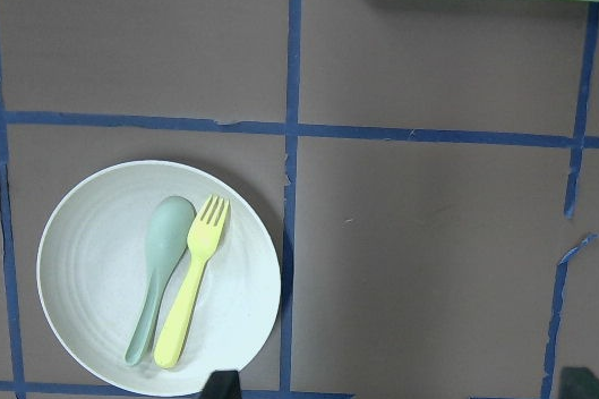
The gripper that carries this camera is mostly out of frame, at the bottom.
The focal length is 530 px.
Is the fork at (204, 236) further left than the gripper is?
yes
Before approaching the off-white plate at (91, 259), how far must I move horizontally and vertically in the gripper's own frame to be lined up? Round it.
25 centimeters to the left; 3 centimeters down
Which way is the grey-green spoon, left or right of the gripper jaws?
left
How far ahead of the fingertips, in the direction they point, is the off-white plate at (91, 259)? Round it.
29 centimeters
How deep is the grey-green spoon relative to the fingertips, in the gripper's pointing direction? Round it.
28 centimeters
